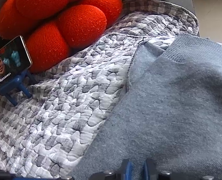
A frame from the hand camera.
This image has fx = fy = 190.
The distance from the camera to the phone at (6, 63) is 0.399 meters.
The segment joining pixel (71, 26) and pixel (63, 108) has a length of 0.218 meters.
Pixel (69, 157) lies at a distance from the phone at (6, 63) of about 0.303 meters.
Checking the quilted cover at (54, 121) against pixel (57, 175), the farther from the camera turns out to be the quilted cover at (54, 121).
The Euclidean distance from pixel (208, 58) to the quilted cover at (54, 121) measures 0.227 meters.
